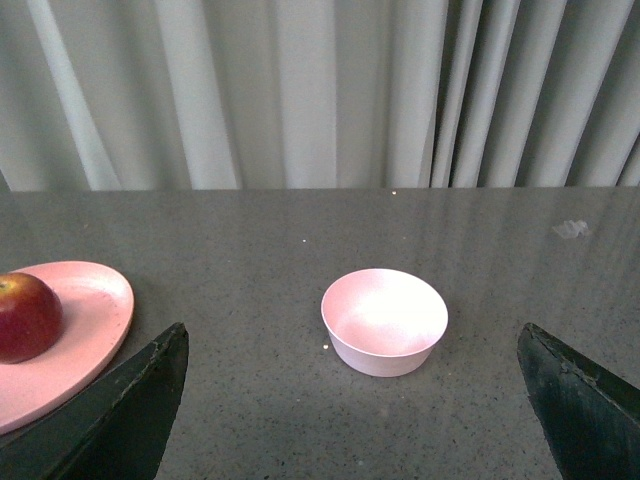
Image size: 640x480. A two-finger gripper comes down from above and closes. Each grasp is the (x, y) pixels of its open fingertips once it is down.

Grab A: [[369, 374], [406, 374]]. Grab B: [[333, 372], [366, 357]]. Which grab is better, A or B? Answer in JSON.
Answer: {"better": "B", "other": "too_narrow"}

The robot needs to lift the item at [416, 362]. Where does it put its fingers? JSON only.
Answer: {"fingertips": [[345, 389], [355, 341]]}

